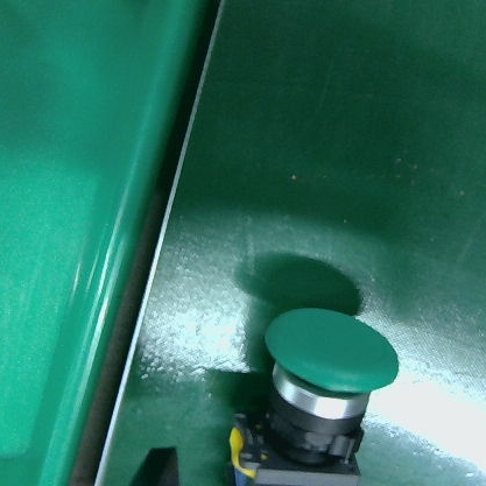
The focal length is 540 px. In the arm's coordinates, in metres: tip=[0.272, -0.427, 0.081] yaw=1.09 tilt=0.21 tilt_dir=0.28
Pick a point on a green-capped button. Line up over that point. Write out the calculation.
Green-capped button: pixel (326, 347)
Spot straight below the gripper: (339, 456)
Error right in the picture ≈ -0.003 m
Error up in the picture ≈ 0.033 m
Picture right, in the arm's axes = (cos(yaw), sin(yaw)) = (cos(1.09), sin(1.09)) = (0.462, 0.887)
Picture up, in the arm's axes = (-sin(yaw), cos(yaw)) = (-0.887, 0.462)
Move = error right · picture right + error up · picture up = -0.003 · (0.462, 0.887) + 0.033 · (-0.887, 0.462) = (-0.031, 0.013) m
Goal = tip + move = (0.272, -0.427) + (-0.031, 0.013) = (0.241, -0.414) m
Length of the move = √((-0.031)² + 0.013²) = 0.034 m
Lined up to begin with (within 0.02 m)? 0.034 ≥ 0.02, so no
